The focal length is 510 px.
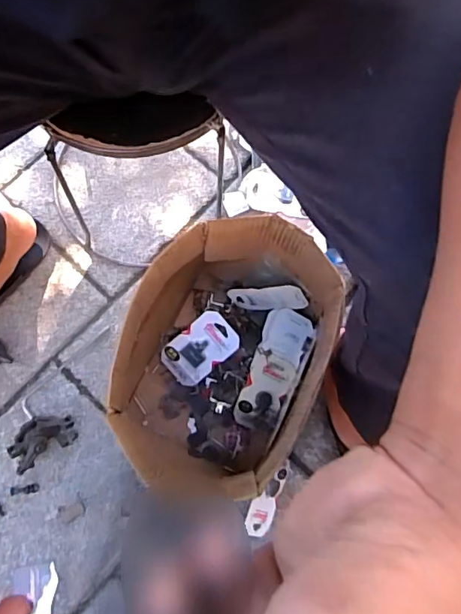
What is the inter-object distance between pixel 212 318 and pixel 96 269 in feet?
0.64

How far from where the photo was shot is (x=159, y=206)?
77.0 centimetres

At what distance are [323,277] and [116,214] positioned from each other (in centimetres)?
34.8

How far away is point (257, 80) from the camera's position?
36.1 centimetres

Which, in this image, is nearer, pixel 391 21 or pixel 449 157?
pixel 449 157

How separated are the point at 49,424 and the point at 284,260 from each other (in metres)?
0.37

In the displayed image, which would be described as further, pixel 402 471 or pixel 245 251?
pixel 245 251

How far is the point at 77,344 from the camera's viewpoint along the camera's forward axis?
719 millimetres

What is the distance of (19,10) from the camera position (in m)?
0.32

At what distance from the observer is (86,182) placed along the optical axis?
76.5 centimetres

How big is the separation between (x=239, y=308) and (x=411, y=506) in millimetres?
575

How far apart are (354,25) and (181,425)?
53.5 cm

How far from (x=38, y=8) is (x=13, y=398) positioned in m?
0.53

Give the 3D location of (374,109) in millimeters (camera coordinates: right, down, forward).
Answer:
(77, -106, 272)

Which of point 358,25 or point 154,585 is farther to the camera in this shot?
point 358,25

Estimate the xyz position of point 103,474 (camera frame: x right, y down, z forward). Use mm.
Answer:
(-166, 217, 683)

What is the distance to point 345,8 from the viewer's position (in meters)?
0.28

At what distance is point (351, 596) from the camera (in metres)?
0.13

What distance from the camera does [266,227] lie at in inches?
22.83

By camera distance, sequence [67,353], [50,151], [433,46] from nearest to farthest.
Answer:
[433,46]
[50,151]
[67,353]

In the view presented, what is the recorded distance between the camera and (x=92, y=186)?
76.6 centimetres

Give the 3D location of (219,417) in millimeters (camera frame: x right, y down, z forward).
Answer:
(-15, 145, 694)

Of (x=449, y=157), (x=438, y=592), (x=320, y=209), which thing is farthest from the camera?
(x=320, y=209)
